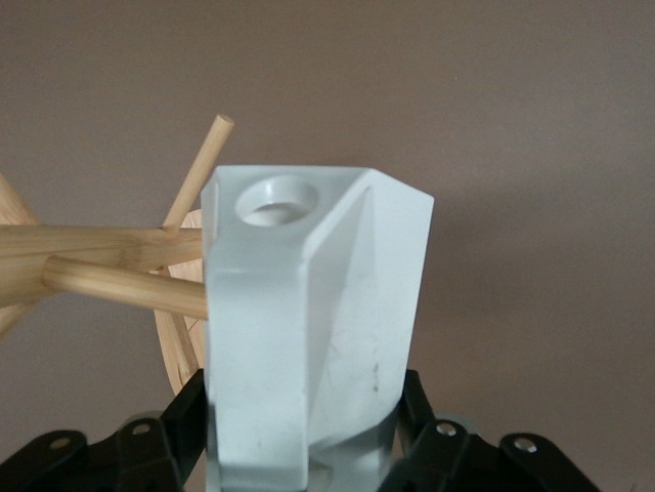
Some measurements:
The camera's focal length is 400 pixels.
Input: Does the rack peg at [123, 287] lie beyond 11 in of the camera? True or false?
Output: False
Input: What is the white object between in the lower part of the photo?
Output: The white object is between two black gripper fingers.
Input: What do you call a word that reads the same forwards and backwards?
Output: A word that reads the same in both directions is called a palindrome.
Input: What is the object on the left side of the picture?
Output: A wooden rack with pegs
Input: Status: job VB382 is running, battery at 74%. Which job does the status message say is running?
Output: The job that is running is VB382.
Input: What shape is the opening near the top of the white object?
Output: The opening is round.
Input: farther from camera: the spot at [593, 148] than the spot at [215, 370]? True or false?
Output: True
